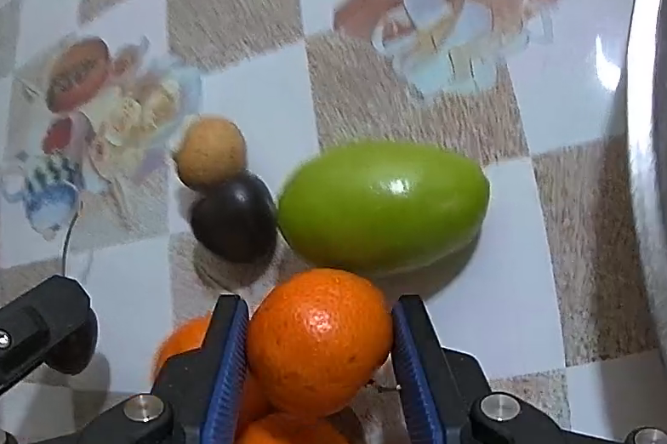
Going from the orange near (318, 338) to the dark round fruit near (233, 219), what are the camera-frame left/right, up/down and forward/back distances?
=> 1.0 inches to the left; 0.8 inches up; 2.1 inches forward.
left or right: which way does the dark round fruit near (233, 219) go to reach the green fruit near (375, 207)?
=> Right.
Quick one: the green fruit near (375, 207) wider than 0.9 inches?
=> Yes.
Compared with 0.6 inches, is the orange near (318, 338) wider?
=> Yes.
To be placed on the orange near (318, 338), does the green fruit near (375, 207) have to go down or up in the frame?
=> Down.
